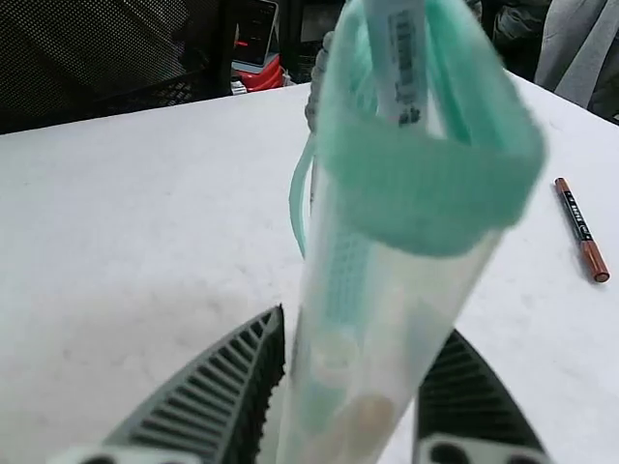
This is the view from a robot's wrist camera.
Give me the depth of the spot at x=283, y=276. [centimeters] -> 30.7 cm from the camera.
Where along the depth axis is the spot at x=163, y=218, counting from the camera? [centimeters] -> Its depth is about 34.5 cm.
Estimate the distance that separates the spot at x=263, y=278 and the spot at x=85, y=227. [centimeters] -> About 14.7 cm, straight-line.
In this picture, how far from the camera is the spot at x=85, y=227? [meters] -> 0.335 m, roughly.
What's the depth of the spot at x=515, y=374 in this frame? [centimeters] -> 26.1 cm.
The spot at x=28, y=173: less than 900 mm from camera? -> yes
